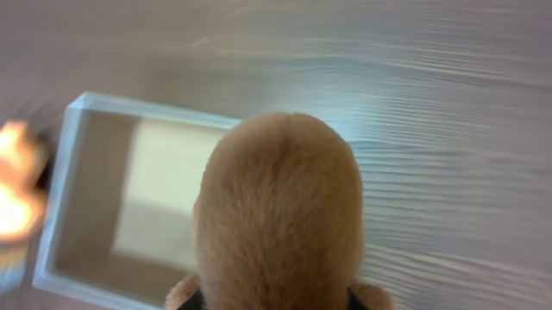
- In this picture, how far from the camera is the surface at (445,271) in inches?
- 12.3 in.
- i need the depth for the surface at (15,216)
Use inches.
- 13.4 in.
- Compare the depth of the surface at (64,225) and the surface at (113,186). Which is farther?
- The surface at (113,186).
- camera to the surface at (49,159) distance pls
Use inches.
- 15.7 in.
